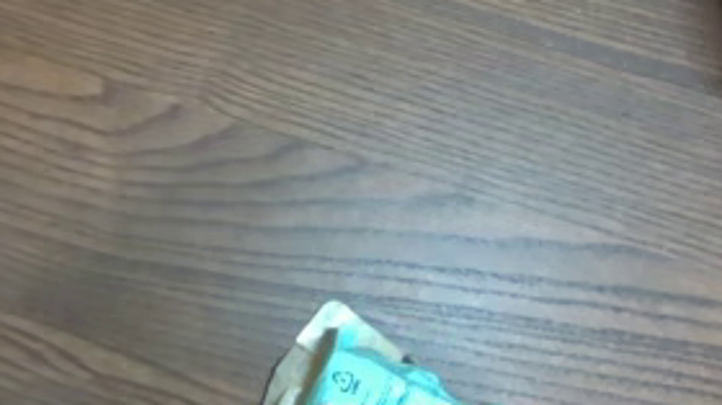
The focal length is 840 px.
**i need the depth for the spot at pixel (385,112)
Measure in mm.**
roughly 416 millimeters

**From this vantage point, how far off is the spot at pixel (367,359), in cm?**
roughly 36.8 centimeters

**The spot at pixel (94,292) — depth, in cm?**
roughly 38.4 centimeters

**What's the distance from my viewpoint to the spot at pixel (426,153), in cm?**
roughly 41.5 centimeters

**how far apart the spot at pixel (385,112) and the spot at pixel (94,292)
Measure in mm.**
roughly 165 millimeters

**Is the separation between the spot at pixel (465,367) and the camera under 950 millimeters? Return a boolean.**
true

